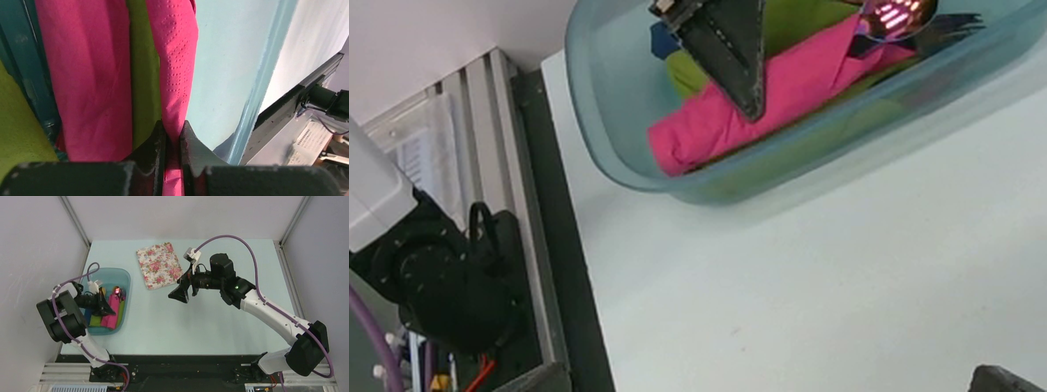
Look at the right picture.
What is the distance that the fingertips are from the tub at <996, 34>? ~34.4 cm
